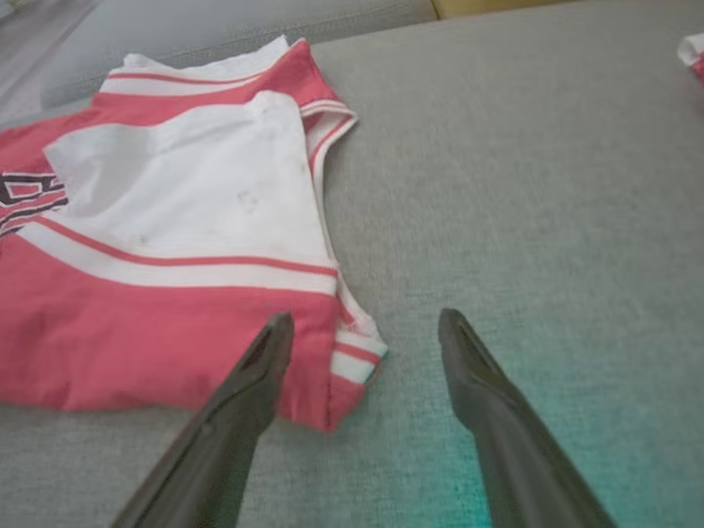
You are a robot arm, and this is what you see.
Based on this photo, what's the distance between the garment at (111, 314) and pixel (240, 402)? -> Estimated: 0.088 meters.
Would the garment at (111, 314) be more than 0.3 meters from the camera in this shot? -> No.
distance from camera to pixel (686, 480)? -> 0.088 meters.
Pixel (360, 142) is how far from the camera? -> 0.189 meters, roughly.
